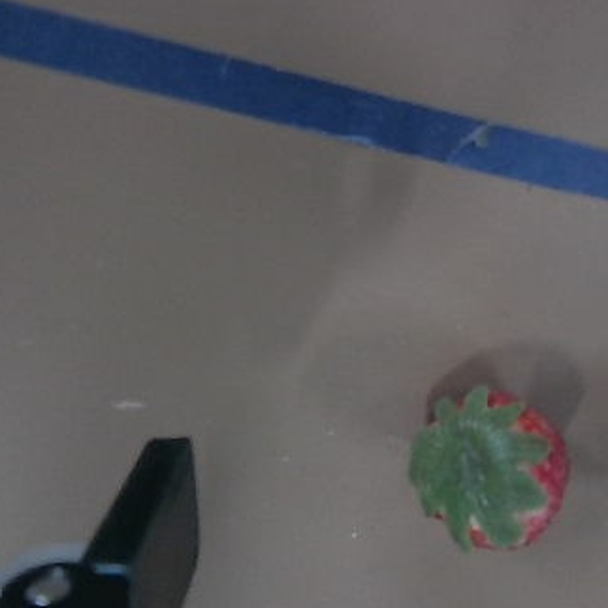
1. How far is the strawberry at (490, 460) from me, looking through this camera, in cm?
16.7
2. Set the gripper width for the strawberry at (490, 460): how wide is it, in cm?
3.0
